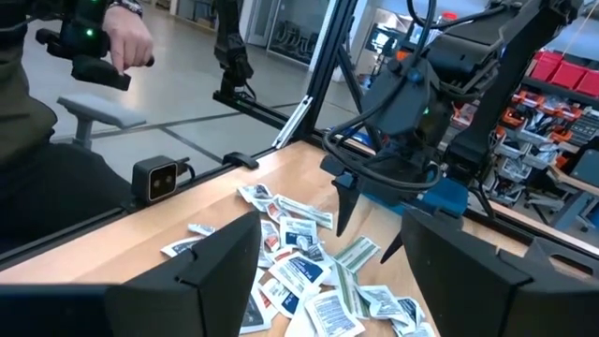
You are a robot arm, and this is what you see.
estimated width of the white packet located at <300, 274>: 5 centimeters.
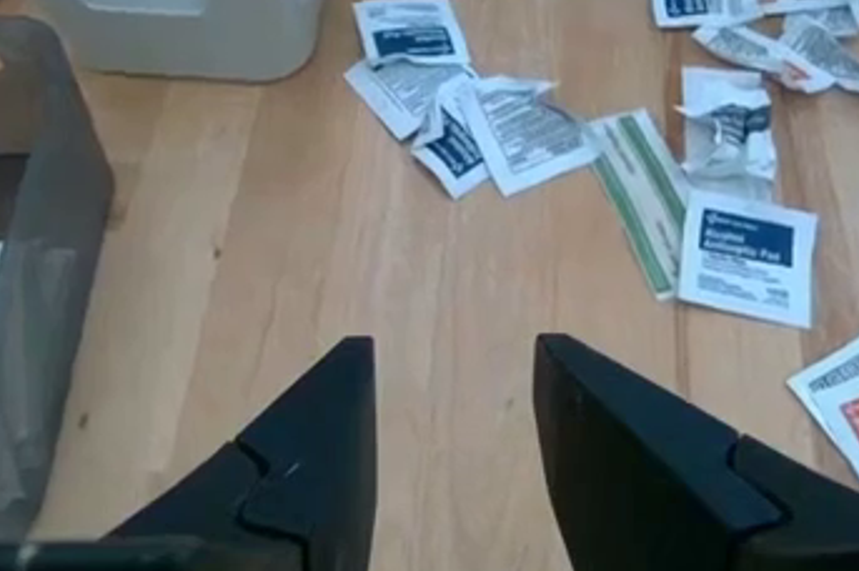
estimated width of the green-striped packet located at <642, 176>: 3 centimeters.
